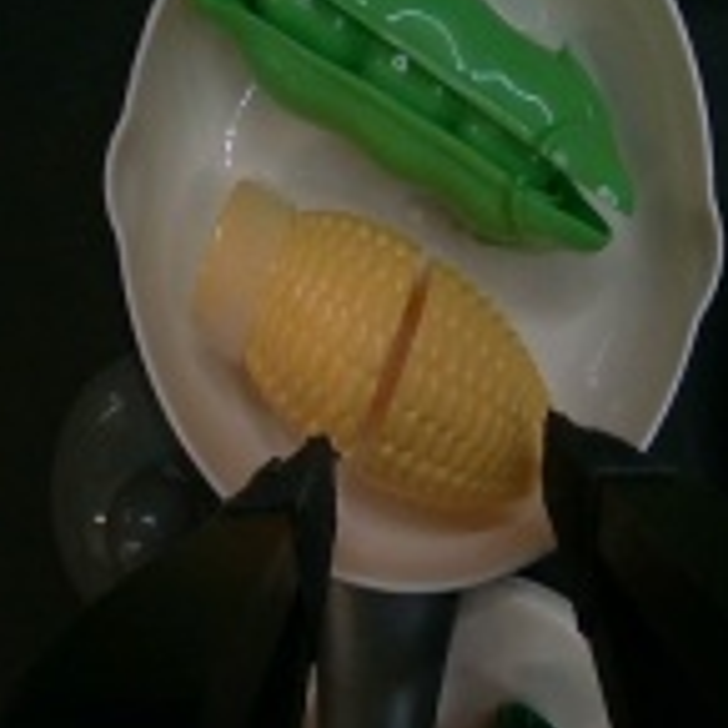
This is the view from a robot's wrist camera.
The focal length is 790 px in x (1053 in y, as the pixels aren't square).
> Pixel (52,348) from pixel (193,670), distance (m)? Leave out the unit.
0.163
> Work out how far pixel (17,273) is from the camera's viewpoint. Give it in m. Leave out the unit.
0.222
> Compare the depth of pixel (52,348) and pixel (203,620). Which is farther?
pixel (52,348)
